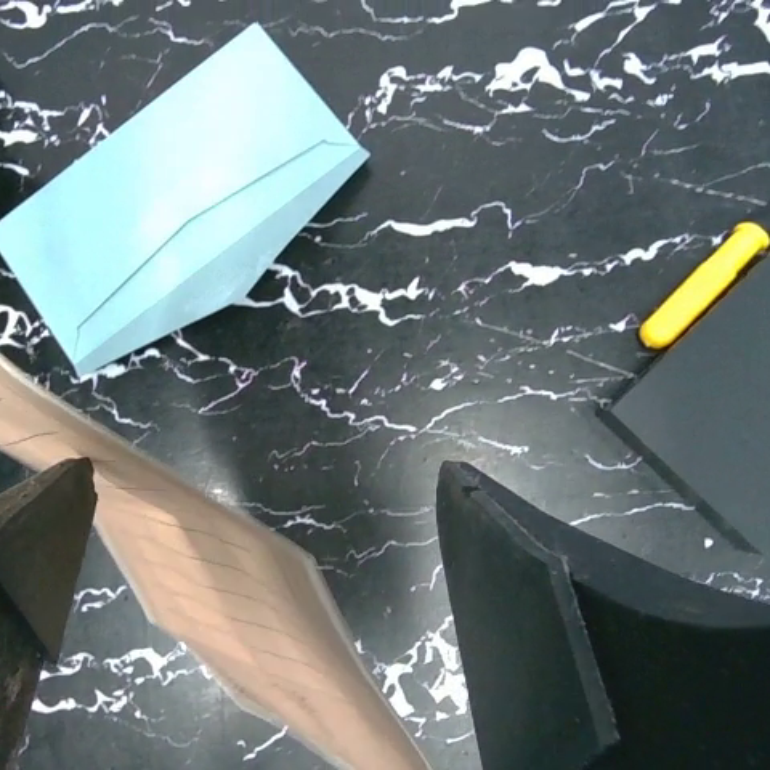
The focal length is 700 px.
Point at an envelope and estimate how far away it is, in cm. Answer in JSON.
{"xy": [146, 239], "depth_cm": 43.0}
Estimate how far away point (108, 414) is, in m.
0.421
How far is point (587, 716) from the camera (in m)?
0.073
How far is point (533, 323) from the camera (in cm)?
39.1
